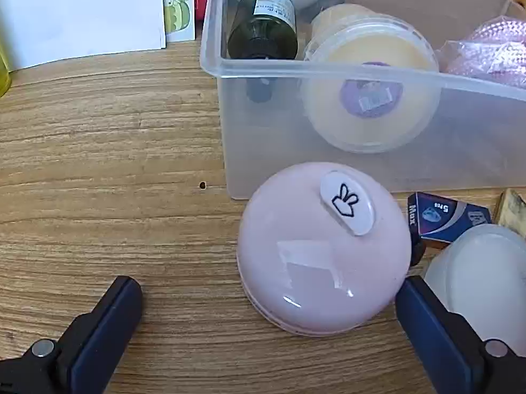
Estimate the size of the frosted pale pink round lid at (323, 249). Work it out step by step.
Actual span ≈ 5.7 cm
Opposite edges: (323, 162), (323, 335)
Span in pixels = 335 − 162 = 173 px
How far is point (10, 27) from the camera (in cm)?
16.6
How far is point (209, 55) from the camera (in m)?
0.087
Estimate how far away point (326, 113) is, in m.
0.103
